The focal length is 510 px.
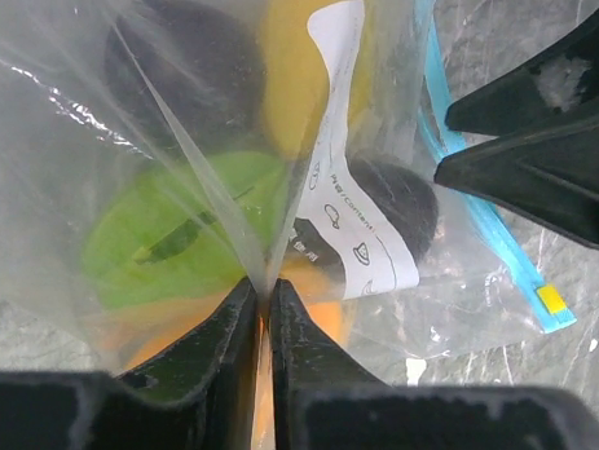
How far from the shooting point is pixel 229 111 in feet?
0.785

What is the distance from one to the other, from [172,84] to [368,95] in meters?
0.103

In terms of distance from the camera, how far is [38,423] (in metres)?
0.032

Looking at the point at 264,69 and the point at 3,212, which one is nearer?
the point at 3,212

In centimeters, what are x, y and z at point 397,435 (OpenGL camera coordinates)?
(0.6, -1.3, -3.2)

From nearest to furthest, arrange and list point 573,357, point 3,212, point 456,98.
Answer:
point 3,212, point 456,98, point 573,357

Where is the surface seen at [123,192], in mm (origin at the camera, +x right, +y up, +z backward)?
(-79, 15, -225)

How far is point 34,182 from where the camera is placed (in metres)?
0.212

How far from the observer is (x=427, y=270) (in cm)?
29.9

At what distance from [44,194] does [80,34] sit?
7.0 cm

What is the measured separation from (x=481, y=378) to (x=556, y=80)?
20.1 cm

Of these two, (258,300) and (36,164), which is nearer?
(258,300)

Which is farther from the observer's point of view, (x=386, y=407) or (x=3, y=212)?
(x=3, y=212)

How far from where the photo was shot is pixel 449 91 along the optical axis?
29.7 centimetres

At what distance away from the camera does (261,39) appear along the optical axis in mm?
244

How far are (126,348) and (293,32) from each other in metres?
0.167

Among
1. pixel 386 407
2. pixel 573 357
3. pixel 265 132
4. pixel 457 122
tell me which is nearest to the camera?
pixel 386 407

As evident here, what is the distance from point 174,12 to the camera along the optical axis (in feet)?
0.752

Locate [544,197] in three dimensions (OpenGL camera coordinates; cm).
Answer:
(11.0, 1.3, -23.0)

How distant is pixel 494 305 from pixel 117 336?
23.3 centimetres

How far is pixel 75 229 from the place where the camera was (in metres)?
0.221

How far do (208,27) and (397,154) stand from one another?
0.392ft

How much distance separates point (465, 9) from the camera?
303 mm
